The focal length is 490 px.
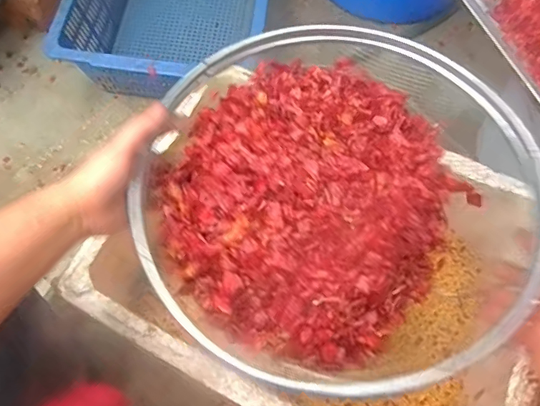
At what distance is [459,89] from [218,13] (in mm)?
820

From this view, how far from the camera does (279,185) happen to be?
1.599 ft

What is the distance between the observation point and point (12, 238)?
40.5 centimetres

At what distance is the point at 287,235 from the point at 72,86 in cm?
87.7

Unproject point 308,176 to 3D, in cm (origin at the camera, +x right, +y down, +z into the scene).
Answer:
(3.9, -2.9, 50.7)

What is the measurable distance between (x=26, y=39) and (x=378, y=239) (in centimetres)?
106.9

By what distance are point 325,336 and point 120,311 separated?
0.318 metres

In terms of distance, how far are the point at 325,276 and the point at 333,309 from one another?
1.18 inches

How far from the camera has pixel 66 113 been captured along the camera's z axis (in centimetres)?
113.4

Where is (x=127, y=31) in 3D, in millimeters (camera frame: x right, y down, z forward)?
(-354, -425, 1166)

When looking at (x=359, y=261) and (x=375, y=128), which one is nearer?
(x=359, y=261)

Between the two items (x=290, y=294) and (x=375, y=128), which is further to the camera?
(x=375, y=128)

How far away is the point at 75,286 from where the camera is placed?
660 millimetres

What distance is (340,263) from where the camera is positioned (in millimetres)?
462

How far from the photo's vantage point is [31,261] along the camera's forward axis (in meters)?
0.413

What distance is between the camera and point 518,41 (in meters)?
0.665

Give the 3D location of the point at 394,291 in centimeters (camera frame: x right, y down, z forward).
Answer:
(11.7, 8.2, 47.6)

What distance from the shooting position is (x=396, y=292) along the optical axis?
0.478m

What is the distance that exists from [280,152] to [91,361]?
61.3cm

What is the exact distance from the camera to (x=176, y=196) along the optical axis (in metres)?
0.492
